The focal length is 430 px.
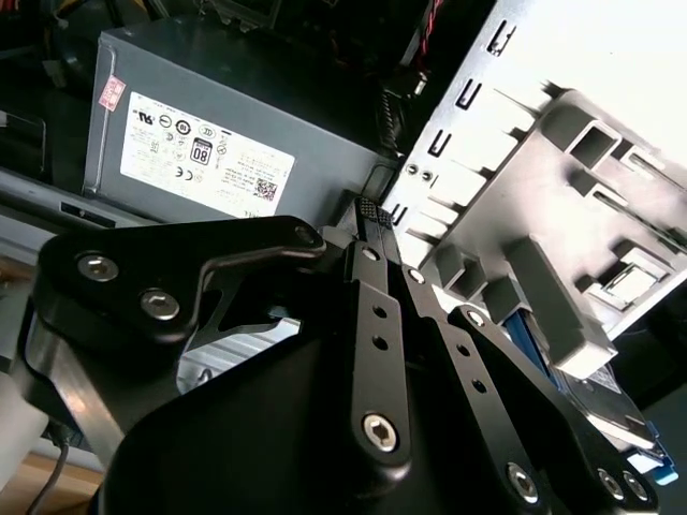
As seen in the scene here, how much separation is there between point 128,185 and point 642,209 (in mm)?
407

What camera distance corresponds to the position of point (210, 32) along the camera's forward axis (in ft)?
0.795

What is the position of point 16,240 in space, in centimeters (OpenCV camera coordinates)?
(-17.5, -0.8, 22.6)

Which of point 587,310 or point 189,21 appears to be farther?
point 587,310

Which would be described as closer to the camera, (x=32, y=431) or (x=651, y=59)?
(x=651, y=59)

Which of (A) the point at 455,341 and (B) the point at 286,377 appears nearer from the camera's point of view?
(B) the point at 286,377

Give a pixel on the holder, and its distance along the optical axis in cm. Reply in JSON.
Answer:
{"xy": [569, 205], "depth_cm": 37.4}

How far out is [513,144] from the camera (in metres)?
0.351

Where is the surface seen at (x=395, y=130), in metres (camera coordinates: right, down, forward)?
(0.031, -0.072, 0.243)

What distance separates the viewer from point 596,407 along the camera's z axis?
32.3cm

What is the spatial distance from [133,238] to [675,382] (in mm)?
2142

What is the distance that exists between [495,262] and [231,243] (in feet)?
1.175

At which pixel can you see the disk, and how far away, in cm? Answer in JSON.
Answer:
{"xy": [603, 400], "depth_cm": 33.6}

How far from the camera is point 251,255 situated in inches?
3.80

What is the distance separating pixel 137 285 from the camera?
2.89 inches

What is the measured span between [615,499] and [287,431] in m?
0.060

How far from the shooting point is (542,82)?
1.063ft

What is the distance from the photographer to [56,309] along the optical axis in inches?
2.65

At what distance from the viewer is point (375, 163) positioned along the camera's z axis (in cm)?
20.0
